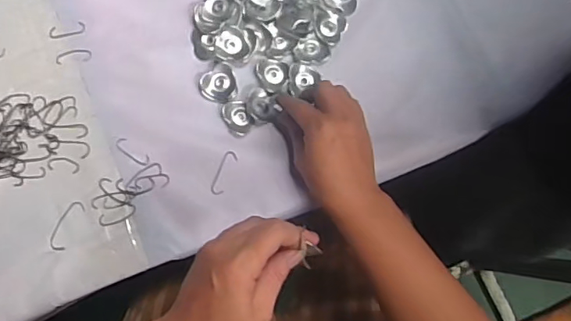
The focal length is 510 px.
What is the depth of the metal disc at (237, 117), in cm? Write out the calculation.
Edge pixels: (229, 101), (244, 134)
Actual size ~ 3.7 cm
Size in pixels = sqrt((244 - 229)**2 + (134 - 101)**2) = 36 px
Depth = focal length * actual size / size in pixels = 510 * 3.7 / 36 = 52.4 cm
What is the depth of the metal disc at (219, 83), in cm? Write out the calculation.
Edge pixels: (218, 63), (218, 103)
Actual size ~ 4.0 cm
Size in pixels = 103 - 63 = 40 px
Depth = focal length * actual size / size in pixels = 510 * 4.0 / 40 = 51.0 cm
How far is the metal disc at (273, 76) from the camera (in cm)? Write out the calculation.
Edge pixels: (271, 59), (271, 93)
Actual size ~ 3.5 cm
Size in pixels = 93 - 59 = 34 px
Depth = focal length * actual size / size in pixels = 510 * 3.5 / 34 = 52.5 cm
